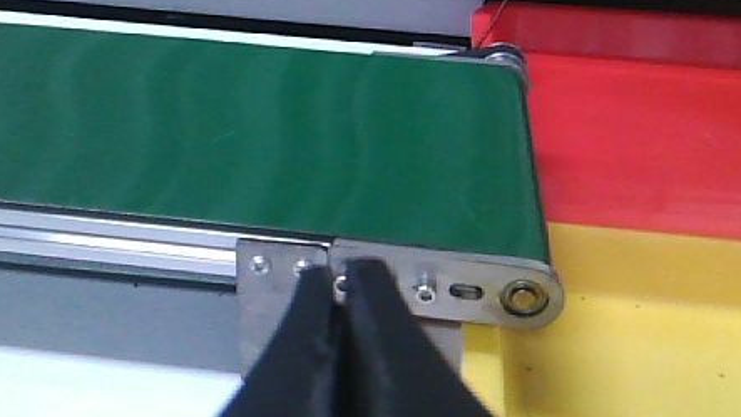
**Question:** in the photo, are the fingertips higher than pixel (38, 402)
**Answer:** Yes.

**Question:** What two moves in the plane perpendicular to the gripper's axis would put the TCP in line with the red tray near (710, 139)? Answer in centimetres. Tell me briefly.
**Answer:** Shift 21.4 centimetres right and 12.0 centimetres down.

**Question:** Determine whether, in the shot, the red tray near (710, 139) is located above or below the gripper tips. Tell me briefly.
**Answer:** The red tray near (710, 139) appears above the gripper tips in the shot.

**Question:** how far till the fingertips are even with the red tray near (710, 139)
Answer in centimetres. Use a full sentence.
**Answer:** In the pointing direction, the distance still to close between the jaws and the red tray near (710, 139) is 35.2 centimetres.

